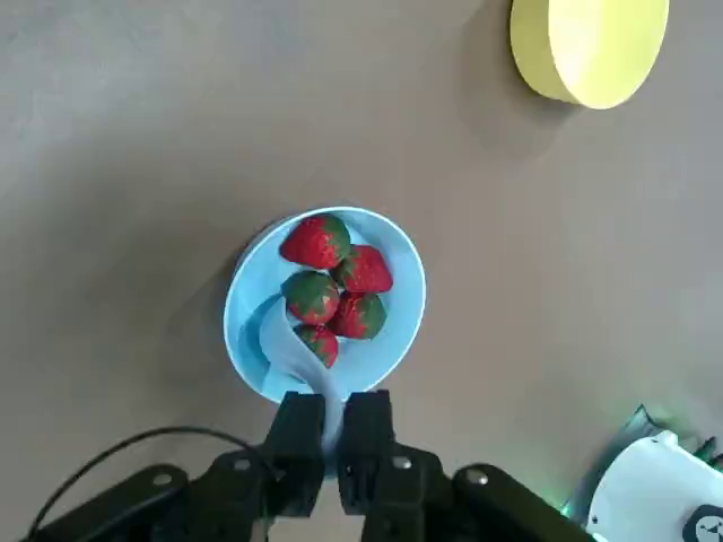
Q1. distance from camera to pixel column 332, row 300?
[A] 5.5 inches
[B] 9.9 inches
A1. [B] 9.9 inches

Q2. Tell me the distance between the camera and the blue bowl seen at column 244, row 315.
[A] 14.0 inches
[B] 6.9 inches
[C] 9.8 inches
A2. [C] 9.8 inches

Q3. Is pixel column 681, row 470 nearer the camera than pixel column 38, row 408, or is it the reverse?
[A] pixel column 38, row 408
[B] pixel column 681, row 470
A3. [A] pixel column 38, row 408

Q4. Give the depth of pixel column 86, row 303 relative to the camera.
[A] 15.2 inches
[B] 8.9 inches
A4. [B] 8.9 inches

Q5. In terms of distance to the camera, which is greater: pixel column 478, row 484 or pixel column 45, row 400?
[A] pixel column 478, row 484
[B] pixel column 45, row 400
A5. [B] pixel column 45, row 400

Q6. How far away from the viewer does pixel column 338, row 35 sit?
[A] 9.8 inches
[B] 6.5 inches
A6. [A] 9.8 inches

